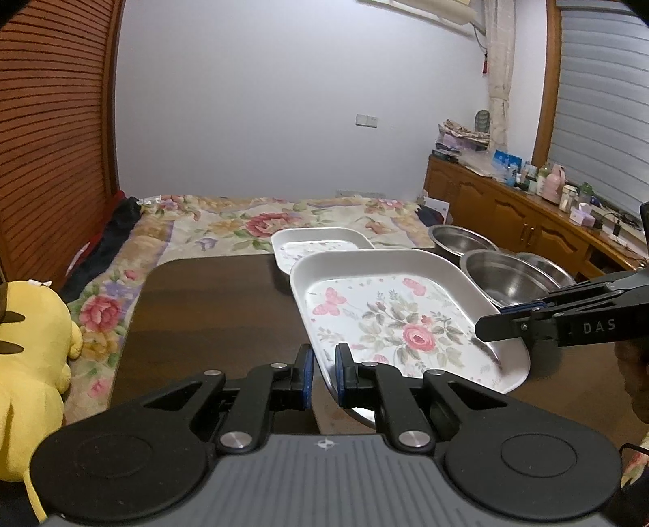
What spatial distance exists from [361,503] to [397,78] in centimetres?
244.4

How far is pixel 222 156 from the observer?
1.887 meters

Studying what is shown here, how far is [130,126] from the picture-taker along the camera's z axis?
1.553 meters

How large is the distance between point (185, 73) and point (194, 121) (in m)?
0.367

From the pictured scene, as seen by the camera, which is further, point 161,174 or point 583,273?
point 161,174

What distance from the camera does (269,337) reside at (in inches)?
11.85

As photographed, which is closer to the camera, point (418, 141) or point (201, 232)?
point (201, 232)

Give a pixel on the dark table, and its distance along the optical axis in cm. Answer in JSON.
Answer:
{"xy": [211, 307], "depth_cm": 32.9}

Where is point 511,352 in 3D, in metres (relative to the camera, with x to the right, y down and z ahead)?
(0.128, 0.050, 0.181)

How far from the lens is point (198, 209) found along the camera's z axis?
1.238m

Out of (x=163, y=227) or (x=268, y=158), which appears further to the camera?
(x=268, y=158)

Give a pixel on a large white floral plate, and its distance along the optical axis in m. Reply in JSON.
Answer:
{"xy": [405, 324], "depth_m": 0.202}

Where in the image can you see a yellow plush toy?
(32, 348)

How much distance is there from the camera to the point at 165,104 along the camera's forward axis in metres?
1.560

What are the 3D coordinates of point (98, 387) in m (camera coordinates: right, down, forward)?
(-0.465, 0.213, 0.448)

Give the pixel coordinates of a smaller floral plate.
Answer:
(320, 243)

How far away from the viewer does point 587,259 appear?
1.034 m

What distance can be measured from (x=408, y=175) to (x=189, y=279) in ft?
7.521

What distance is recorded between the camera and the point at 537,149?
1591 mm

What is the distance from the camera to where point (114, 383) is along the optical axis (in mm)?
219

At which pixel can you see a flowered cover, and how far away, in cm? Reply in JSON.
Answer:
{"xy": [252, 223], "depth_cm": 119.9}

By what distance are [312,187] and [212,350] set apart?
206.8 centimetres
